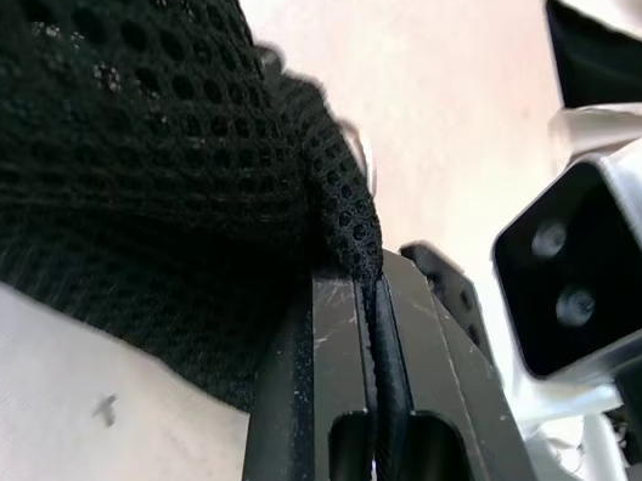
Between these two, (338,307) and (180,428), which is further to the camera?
(180,428)

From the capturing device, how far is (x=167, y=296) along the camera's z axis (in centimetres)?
8.6

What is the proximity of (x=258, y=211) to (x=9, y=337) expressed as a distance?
7.8 cm

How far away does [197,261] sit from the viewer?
0.084 metres

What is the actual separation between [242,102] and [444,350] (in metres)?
0.045

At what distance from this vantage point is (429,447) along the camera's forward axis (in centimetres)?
6.1

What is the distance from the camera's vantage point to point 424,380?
0.062 meters

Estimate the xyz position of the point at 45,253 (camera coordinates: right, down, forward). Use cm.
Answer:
(-4.5, 0.2, 7.7)

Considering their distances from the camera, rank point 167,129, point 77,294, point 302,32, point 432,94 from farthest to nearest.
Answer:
point 432,94 > point 302,32 > point 77,294 > point 167,129

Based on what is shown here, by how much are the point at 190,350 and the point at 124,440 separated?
6.0cm

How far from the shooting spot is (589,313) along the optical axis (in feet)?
0.336

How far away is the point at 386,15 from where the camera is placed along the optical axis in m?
0.262

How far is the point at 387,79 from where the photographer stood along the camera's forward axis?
0.260 m

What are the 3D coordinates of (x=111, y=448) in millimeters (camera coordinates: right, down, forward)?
(-58, 57, 129)

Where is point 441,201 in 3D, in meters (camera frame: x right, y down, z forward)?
(0.075, -0.025, 0.301)

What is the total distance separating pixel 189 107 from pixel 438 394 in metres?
0.048

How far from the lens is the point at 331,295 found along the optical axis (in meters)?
0.073

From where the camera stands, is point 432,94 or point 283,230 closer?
point 283,230

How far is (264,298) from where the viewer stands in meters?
0.089

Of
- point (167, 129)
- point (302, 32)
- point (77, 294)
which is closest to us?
point (167, 129)

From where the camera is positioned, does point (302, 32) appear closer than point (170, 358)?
No

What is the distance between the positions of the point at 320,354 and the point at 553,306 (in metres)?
0.069
